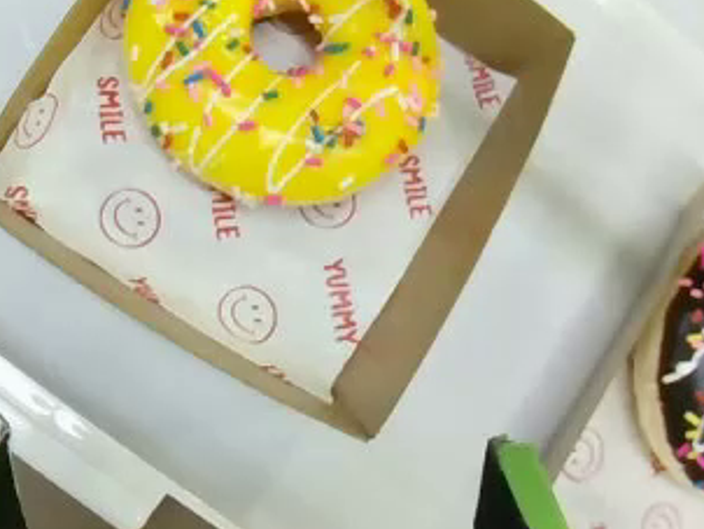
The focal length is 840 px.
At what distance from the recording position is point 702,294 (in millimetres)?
250

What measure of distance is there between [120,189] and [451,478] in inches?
5.27

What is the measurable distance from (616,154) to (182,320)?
6.31 inches

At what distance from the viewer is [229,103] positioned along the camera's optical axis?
21.6 centimetres

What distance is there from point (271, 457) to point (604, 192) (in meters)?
0.144

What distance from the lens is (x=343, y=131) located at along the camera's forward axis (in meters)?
0.224

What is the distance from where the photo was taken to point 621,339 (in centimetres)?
26.1

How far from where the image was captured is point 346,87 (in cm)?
22.5

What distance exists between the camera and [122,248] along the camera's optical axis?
237mm

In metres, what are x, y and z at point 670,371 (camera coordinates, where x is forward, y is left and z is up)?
(0.248, -0.099, -0.033)

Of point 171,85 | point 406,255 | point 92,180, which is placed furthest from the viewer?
point 406,255

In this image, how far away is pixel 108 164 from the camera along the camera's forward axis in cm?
23.8

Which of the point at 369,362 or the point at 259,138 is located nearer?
the point at 259,138

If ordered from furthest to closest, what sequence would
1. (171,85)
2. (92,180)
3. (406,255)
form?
(406,255) → (92,180) → (171,85)

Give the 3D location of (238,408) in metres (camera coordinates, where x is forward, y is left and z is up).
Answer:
(0.241, 0.032, -0.042)

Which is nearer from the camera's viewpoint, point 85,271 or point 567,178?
point 85,271

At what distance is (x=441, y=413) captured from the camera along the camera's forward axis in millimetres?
258

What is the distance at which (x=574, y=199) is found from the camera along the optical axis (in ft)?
0.918

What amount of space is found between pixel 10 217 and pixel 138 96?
4.9cm

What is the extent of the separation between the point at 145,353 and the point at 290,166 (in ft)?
0.224

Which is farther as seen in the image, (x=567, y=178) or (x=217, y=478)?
(x=567, y=178)

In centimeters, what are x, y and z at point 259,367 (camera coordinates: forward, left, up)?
(23.6, 2.6, -2.9)
